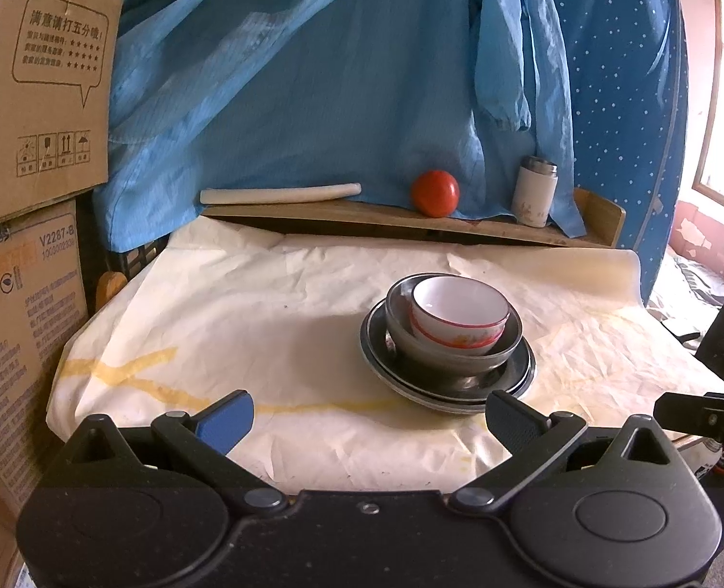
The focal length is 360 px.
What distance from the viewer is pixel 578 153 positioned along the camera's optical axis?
0.54m

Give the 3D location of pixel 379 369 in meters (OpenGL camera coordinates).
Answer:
(0.014, -0.060, -0.283)

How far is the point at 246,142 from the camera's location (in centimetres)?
46.2

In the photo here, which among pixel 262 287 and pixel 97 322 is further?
pixel 262 287

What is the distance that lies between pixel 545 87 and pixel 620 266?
0.32 metres

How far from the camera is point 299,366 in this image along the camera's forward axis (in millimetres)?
314

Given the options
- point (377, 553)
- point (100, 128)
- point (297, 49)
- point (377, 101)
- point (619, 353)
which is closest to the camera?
point (377, 553)

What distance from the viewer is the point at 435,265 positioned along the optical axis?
51.2cm

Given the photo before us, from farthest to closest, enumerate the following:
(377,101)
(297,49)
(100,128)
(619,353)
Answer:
(377,101) > (297,49) > (619,353) > (100,128)

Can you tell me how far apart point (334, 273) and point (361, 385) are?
200 mm

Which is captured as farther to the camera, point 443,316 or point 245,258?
point 245,258

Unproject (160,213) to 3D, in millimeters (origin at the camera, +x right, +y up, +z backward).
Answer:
(-255, 104, -398)

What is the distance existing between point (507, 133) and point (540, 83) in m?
0.11

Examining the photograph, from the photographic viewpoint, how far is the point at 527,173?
1.653 ft

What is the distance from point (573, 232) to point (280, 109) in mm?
503

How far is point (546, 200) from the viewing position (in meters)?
0.51

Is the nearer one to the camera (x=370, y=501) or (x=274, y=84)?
(x=370, y=501)

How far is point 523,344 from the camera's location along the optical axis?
0.32 metres

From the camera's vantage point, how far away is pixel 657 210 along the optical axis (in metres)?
0.54

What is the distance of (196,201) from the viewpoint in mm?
457

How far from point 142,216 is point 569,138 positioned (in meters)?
0.64

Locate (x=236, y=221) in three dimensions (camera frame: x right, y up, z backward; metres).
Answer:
(-0.183, 0.107, -0.500)

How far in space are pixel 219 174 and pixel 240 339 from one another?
10.40 inches
